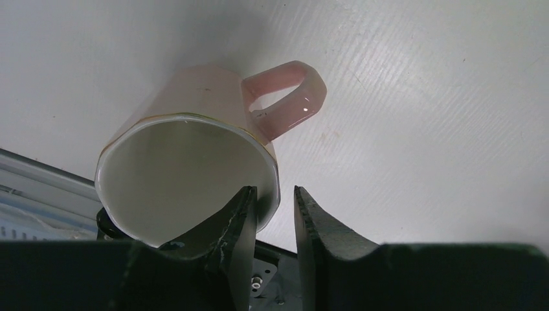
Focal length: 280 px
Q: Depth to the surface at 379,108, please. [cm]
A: The depth is 22.4 centimetres.
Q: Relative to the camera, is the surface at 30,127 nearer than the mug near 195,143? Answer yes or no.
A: No.
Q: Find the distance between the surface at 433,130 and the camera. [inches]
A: The camera is 9.1 inches from the surface at 433,130.
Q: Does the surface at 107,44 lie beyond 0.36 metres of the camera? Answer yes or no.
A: No.
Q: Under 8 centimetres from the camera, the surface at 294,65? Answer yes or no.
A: No.
